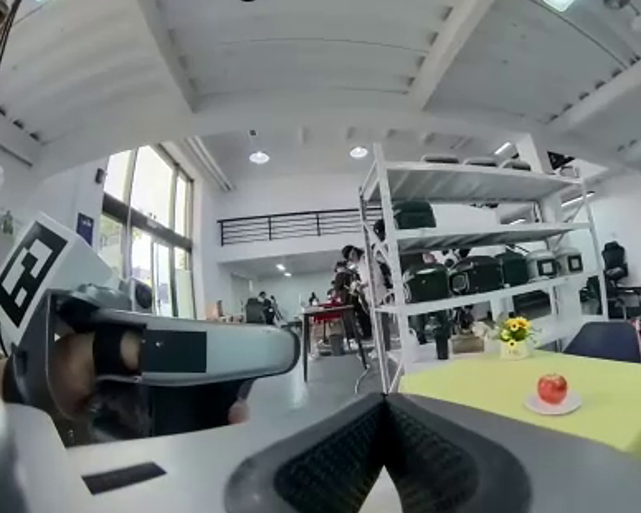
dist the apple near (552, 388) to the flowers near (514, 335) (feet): 1.4
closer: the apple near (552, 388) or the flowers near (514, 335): apple
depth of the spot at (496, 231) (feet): 4.4
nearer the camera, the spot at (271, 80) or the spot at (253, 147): spot at (271, 80)
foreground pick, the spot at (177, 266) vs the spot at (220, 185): spot at (177, 266)
